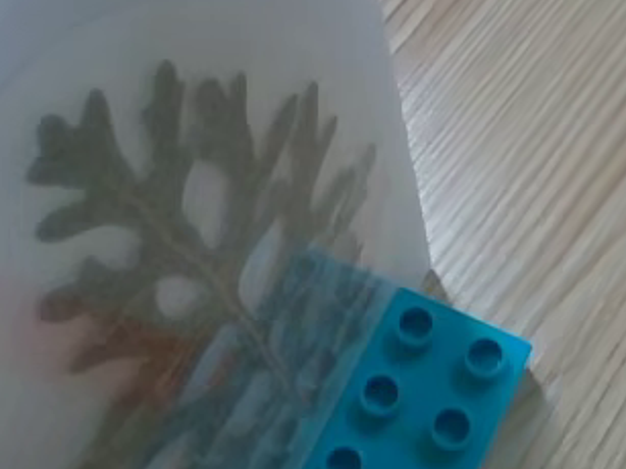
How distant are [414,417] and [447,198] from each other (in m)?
0.065

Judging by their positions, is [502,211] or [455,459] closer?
[455,459]

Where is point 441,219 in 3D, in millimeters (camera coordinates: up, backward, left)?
(4, -203, -33)

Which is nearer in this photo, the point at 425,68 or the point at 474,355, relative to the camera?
the point at 474,355

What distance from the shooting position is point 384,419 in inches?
6.31

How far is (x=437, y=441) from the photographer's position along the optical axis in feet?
0.509

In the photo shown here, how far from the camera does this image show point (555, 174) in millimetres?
199

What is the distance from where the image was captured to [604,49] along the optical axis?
209mm

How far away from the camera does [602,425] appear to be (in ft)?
0.567

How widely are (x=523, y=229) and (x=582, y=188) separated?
19 millimetres

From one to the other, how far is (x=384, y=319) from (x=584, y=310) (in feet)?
0.174

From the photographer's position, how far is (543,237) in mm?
193

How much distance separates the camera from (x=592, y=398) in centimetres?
17.6

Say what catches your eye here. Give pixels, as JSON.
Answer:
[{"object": "white leaf card", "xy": [129, 325]}]

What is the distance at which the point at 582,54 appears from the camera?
0.210 metres

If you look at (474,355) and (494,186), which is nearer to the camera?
(474,355)

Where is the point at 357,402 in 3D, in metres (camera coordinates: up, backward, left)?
(-0.034, -0.160, -0.009)

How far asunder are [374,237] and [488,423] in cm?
4.7
